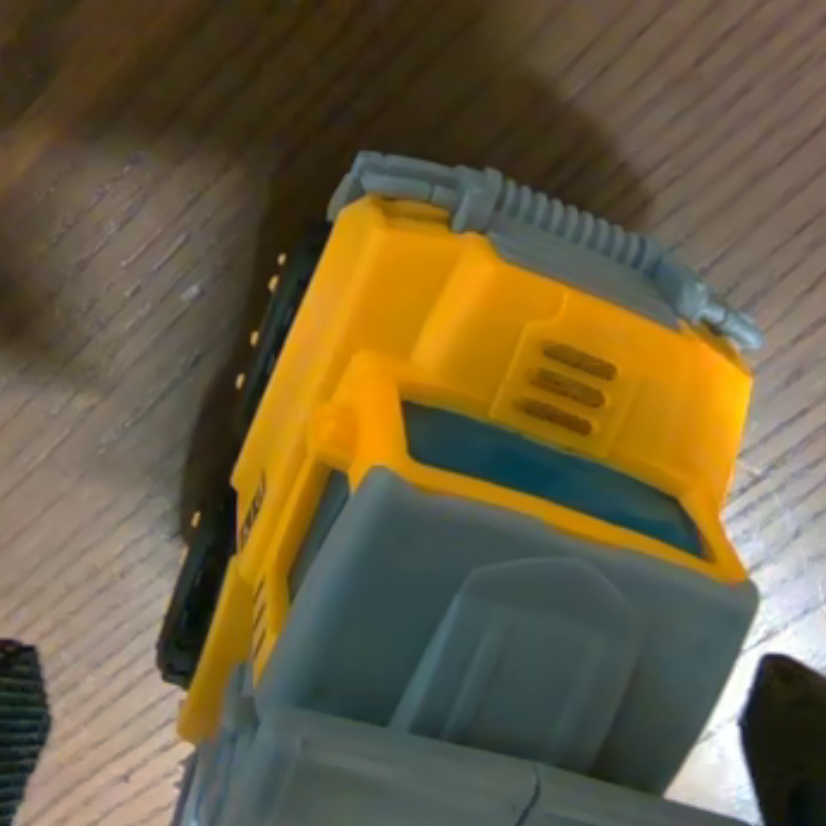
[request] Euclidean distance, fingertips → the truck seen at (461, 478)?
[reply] about 4.3 centimetres
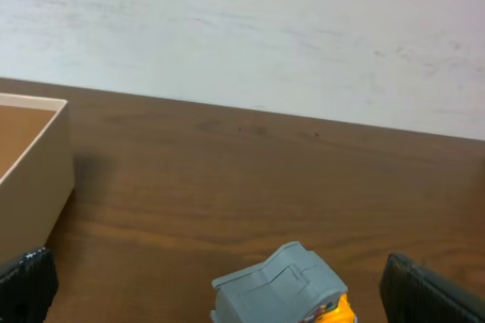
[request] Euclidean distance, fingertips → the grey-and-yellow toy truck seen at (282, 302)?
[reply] about 13.8 centimetres
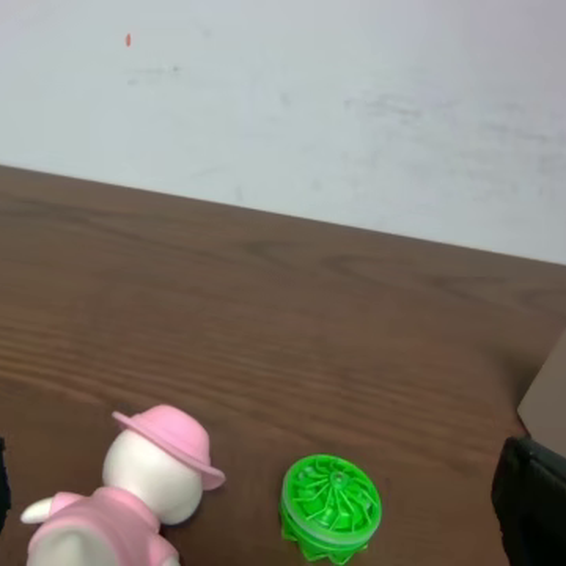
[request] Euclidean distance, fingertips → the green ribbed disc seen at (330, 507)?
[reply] about 18.0 centimetres
